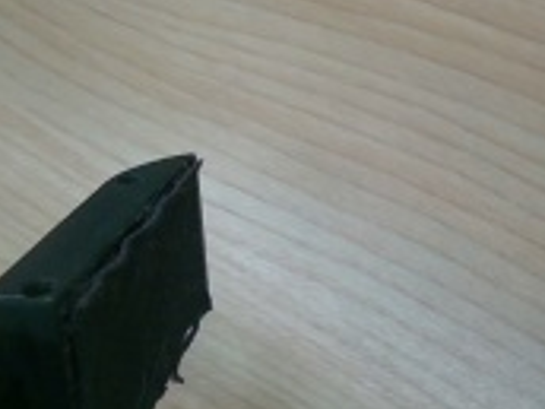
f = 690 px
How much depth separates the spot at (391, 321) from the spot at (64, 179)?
That's about 2.9 cm.
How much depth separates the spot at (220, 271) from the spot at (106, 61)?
That's about 3.0 cm.
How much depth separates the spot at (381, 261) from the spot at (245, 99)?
That's about 2.3 cm.
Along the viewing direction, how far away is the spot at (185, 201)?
Roughly 9.3 cm.
